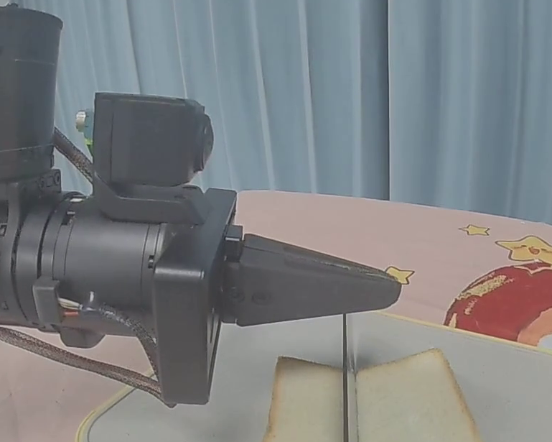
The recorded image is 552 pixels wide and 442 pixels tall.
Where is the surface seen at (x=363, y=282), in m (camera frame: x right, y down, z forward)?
(0.036, 0.025, 0.152)

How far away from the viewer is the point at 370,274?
0.506ft

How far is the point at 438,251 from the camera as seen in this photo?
0.359 m

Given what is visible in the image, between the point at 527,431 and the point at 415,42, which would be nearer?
the point at 527,431

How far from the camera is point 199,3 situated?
4.466 feet

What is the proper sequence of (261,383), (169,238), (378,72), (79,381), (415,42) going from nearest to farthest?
(169,238)
(261,383)
(79,381)
(415,42)
(378,72)

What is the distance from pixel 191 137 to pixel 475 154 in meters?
0.900

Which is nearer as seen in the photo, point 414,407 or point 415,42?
point 414,407

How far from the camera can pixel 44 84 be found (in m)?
0.131

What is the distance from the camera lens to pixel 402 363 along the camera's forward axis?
17.7 cm

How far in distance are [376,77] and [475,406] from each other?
0.975 metres

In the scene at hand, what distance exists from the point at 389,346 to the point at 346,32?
0.986 metres

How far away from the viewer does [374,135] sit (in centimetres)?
103.4

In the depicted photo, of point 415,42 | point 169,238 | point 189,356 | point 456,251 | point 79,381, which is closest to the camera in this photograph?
point 189,356

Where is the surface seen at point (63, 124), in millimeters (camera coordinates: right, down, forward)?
(-1343, -653, 2334)

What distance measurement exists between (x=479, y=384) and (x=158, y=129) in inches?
7.75

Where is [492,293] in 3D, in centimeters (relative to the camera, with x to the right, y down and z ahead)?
(17.5, 5.3, 26.9)

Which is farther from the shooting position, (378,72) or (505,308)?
(378,72)

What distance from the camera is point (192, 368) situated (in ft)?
0.366

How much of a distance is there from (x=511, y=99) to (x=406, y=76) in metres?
0.265

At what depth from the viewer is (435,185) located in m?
0.972

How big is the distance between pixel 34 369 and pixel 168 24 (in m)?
1.534

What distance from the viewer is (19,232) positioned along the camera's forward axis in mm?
129
